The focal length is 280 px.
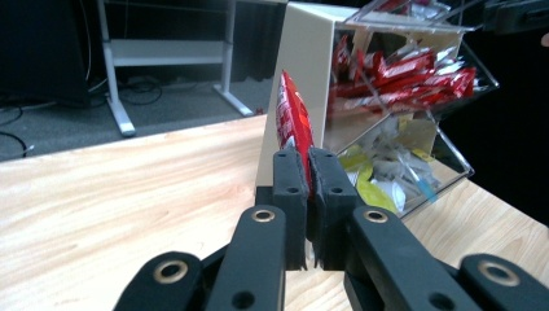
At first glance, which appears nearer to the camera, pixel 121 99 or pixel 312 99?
pixel 312 99

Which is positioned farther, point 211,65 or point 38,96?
point 211,65

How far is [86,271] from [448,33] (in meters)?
0.501

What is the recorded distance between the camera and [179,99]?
194.8 cm

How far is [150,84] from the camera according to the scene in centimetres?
203.1

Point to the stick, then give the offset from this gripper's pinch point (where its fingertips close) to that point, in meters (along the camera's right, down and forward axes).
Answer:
(294,122), offset (0.000, -0.023, 0.019)

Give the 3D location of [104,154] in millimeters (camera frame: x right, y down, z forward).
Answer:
(-254, -2, 416)

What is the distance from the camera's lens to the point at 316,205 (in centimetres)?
8.4

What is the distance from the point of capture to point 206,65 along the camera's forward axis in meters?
2.294

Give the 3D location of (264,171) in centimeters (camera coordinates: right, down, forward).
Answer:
(-1.3, 2.1, 36.6)

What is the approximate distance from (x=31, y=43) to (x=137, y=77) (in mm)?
832

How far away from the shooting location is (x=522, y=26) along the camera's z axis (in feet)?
0.810

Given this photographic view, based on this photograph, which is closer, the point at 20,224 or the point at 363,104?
the point at 363,104

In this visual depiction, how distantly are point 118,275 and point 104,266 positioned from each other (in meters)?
0.019

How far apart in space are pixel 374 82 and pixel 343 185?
7.78 inches

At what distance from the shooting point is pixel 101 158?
1.341ft

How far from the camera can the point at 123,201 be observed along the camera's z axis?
0.355 m

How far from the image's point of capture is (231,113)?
193.9 centimetres
